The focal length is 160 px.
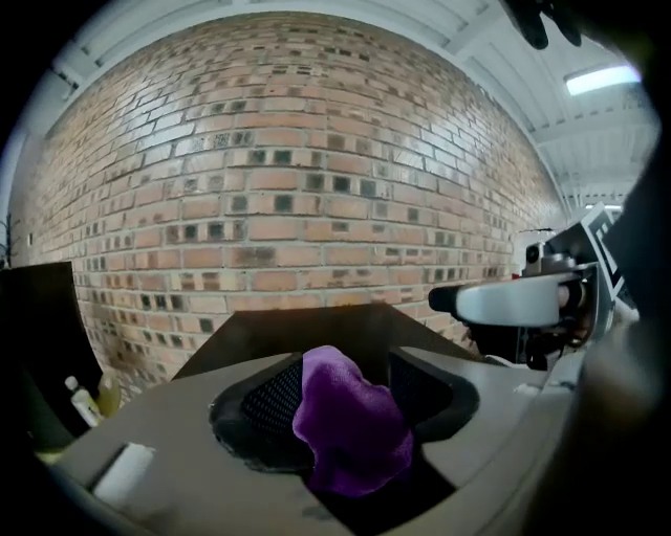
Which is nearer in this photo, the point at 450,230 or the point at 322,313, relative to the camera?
the point at 322,313

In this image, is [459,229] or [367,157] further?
[459,229]

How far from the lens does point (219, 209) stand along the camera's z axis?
1.021 feet

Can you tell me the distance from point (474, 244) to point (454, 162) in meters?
0.329

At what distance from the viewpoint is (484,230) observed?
529 mm

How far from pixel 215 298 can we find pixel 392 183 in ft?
1.860

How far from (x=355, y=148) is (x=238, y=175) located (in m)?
0.311

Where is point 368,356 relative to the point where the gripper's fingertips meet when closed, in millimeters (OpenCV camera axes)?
(32, 69, 93)

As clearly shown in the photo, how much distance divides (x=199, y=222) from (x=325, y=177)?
0.332 metres

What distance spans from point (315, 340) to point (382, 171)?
17.66 inches

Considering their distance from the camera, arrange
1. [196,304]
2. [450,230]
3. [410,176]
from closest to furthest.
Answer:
[196,304] < [410,176] < [450,230]

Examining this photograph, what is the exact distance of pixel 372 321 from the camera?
1.028ft

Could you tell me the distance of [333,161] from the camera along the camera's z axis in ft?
1.180

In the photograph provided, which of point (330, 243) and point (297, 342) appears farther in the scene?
point (330, 243)

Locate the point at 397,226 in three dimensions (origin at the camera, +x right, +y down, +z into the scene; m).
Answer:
(0.164, -0.121, 0.424)

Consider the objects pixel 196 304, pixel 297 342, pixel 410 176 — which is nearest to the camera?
pixel 297 342

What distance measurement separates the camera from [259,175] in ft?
1.059

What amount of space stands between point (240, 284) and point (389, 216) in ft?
1.400

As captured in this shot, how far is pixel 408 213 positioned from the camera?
0.427m

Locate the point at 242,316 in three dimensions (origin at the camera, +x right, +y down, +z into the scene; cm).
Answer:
(-21.2, 10.4, 30.6)

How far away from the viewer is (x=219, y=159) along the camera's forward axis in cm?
29.0

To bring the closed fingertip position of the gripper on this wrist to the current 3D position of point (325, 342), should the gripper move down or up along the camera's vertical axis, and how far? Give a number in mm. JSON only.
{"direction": "down", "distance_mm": 65}

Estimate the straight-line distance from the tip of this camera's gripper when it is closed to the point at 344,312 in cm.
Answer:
26.4

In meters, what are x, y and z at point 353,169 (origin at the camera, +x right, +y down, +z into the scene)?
(0.036, -0.264, 0.374)

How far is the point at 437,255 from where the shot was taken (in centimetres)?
47.4

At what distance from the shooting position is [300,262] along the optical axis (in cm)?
37.5

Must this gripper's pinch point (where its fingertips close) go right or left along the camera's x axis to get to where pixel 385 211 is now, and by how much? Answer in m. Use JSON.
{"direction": "right", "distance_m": 0.116}
